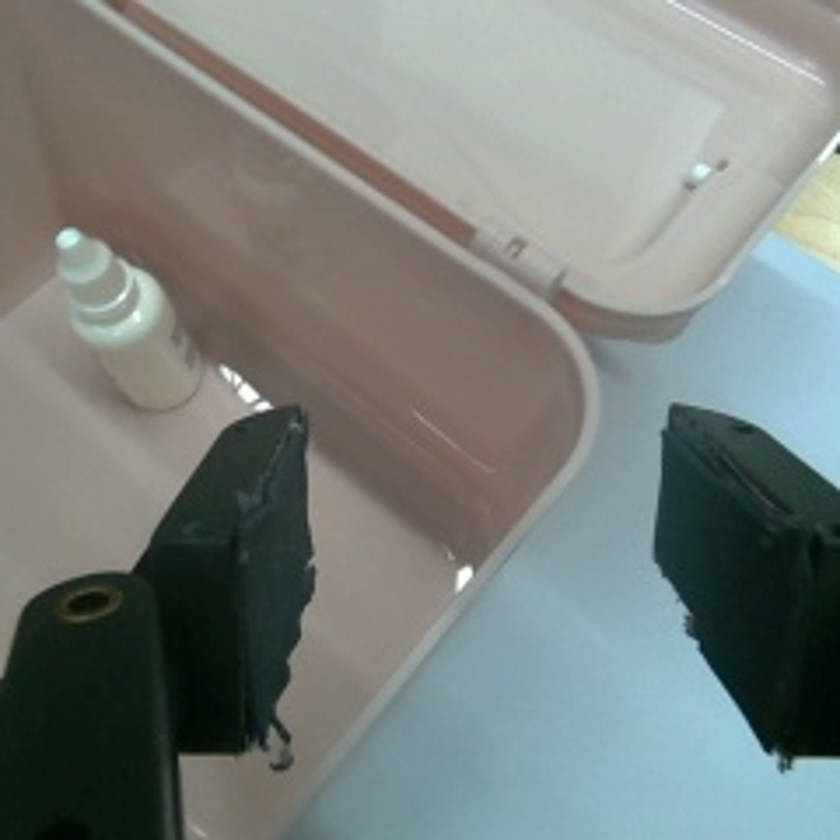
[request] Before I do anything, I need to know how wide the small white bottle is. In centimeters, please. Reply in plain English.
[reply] Side to side, the width of the small white bottle is about 2.7 cm.
